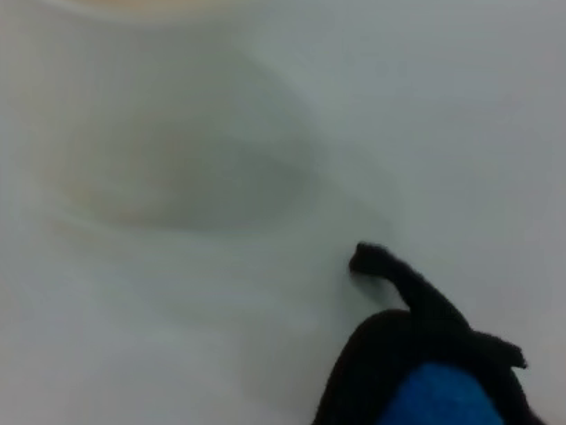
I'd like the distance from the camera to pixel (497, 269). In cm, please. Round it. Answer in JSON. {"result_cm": 24}
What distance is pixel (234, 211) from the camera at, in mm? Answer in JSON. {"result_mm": 231}
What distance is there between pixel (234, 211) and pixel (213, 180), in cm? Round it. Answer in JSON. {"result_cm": 1}
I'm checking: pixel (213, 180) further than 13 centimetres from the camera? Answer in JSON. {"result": true}
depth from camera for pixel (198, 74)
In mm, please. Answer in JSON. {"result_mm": 257}
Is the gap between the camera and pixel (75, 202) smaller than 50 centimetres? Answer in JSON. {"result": true}
